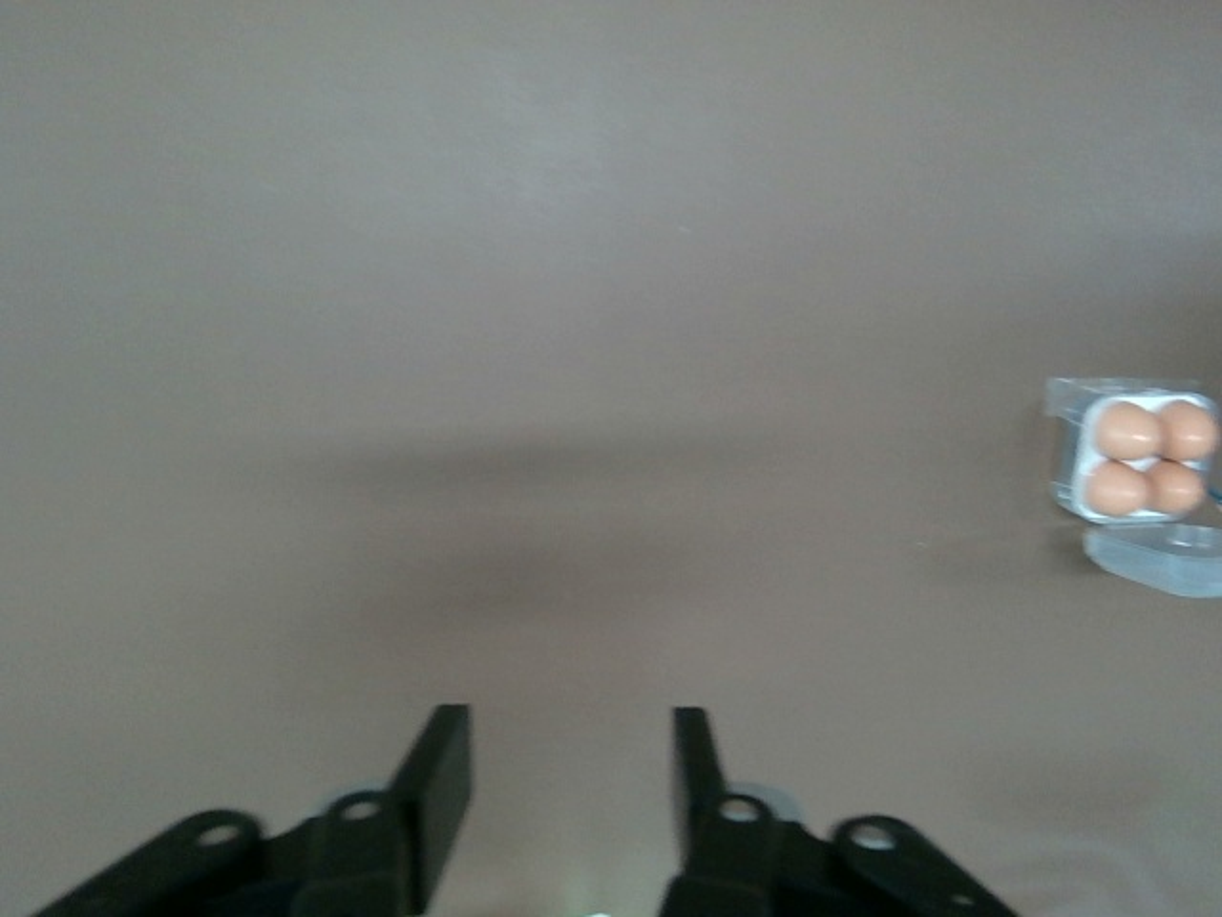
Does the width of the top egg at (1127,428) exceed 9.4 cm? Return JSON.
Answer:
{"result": false}
